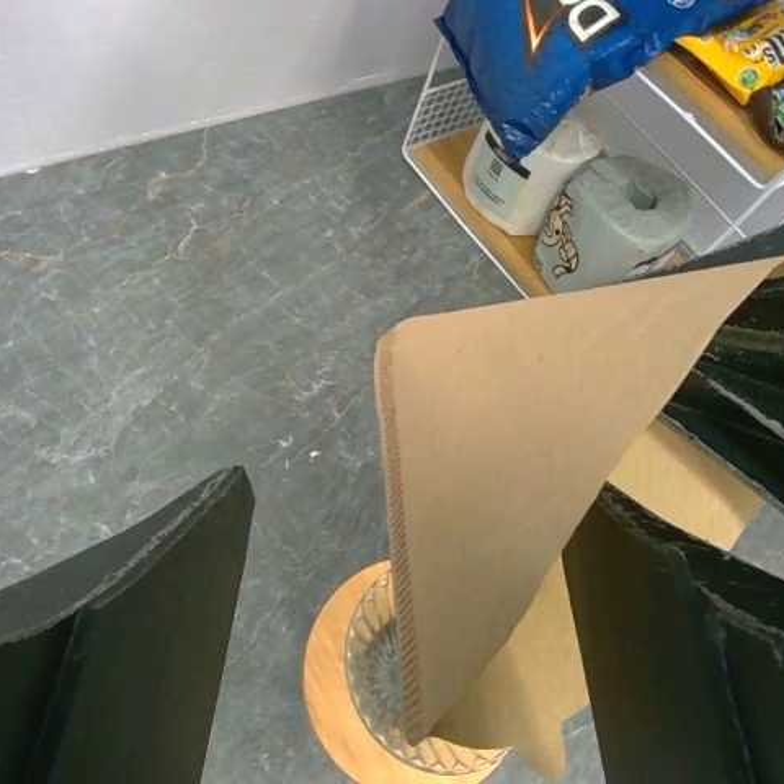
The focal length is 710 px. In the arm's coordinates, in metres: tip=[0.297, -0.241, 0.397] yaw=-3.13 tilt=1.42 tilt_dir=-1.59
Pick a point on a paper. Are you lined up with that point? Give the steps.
Paper: at (528, 384)
Spot straight below the gripper: (271, 704)
Offset right in the picture ≈ 0.015 m
Offset up in the picture ≈ 0.007 m
Picture right, in the arm's axes = (cos(yaw), sin(yaw)) = (cos(-3.13), sin(-3.13)) = (-1.000, -0.012)
Picture up, in the arm's axes = (-sin(yaw), cos(yaw)) = (0.012, -1.000)
Move = offset right * picture right + offset up * picture up = 0.015 * (-1.000, -0.012) + 0.007 * (0.012, -1.000) = (-0.015, -0.007) m
Goal = tip + move = (0.297, -0.241) + (-0.015, -0.007) = (0.282, -0.248) m
Distance to move = sqrt((-0.015)^2 + (-0.007)^2) = 0.017 m
Lined up (within 0.02 m)? 0.017 < 0.02, so yes
